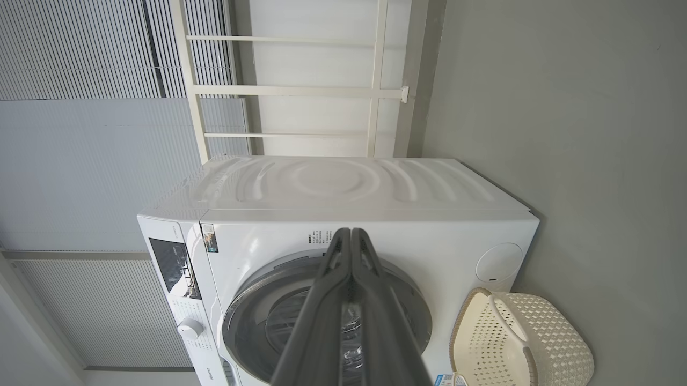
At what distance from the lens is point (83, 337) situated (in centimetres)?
183.7

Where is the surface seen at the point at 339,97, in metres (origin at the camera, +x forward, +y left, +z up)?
(1.144, 0.013, 0.412)

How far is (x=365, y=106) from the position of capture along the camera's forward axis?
1.166 m

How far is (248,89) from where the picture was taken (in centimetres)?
101.4

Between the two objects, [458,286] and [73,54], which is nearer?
[458,286]

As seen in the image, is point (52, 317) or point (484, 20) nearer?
point (484, 20)

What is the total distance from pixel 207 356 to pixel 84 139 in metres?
1.309

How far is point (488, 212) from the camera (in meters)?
0.523

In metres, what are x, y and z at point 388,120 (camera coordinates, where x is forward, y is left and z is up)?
(1.221, -0.215, 0.332)

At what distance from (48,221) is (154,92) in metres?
1.053

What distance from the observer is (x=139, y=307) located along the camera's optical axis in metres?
1.737

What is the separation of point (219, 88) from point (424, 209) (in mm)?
920

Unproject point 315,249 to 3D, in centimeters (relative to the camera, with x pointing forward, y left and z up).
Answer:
(49.9, 5.0, -10.9)

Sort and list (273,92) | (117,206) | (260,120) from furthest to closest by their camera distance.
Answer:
(117,206) > (260,120) > (273,92)

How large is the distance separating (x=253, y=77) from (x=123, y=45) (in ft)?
1.930

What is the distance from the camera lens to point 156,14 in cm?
106.1

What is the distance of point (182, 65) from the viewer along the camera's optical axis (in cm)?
96.8

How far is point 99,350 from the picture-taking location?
1.898 metres

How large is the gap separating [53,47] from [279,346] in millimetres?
1580

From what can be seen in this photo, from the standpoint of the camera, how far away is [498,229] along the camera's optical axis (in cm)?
50.0

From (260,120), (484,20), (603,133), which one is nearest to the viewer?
(603,133)

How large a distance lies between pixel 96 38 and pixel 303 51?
90.5 cm
